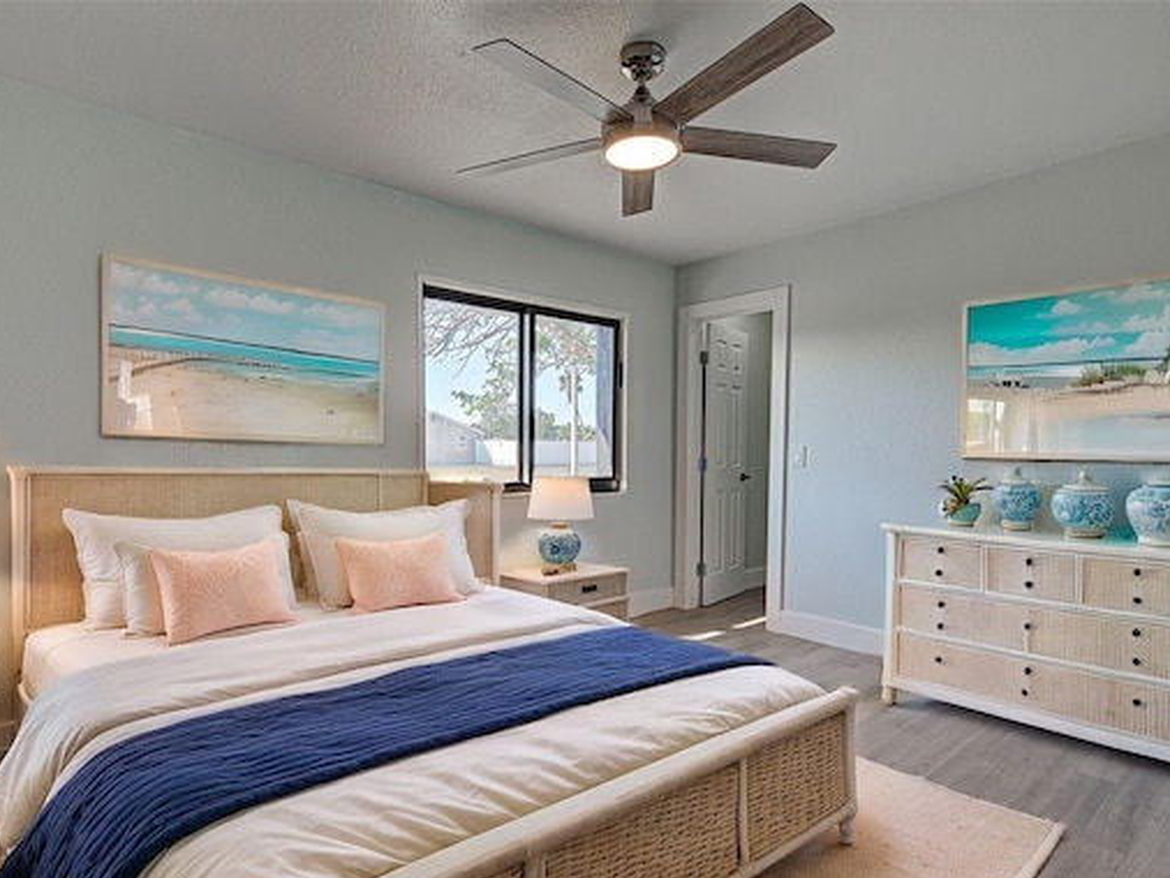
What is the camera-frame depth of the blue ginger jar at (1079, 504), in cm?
298.0
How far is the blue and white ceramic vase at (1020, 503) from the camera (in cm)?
328.9
